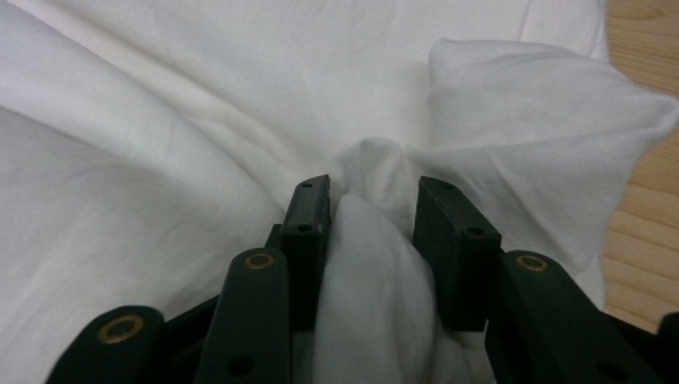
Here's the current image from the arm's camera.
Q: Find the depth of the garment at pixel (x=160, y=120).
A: Its depth is about 136 millimeters.
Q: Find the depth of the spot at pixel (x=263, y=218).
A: Its depth is about 119 millimeters.
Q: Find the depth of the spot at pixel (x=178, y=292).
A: Its depth is about 104 millimeters.
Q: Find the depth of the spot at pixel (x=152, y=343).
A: Its depth is about 54 millimeters.
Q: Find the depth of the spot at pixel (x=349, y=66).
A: Its depth is about 160 millimeters.
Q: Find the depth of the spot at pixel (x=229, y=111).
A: Its depth is about 146 millimeters.
